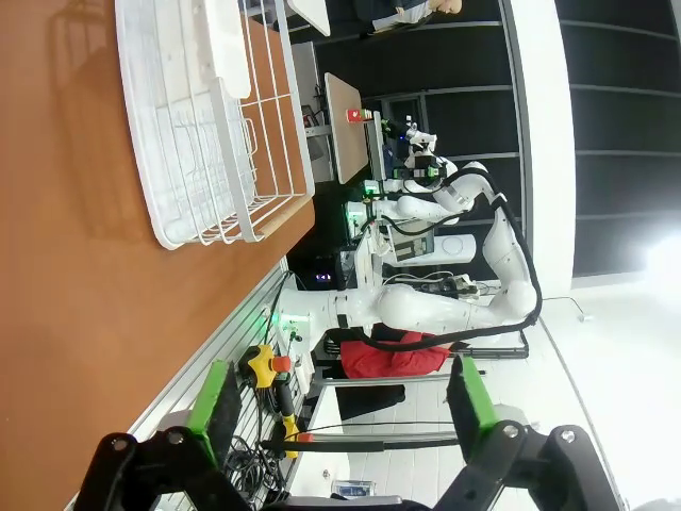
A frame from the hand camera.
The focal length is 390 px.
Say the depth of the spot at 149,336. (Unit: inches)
17.2in

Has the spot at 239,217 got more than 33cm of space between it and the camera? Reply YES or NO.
YES

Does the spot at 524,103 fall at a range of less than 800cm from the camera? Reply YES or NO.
YES

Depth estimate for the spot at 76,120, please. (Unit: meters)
0.322m

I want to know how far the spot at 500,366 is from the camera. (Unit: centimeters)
291.4cm

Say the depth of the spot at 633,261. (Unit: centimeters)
359.2cm

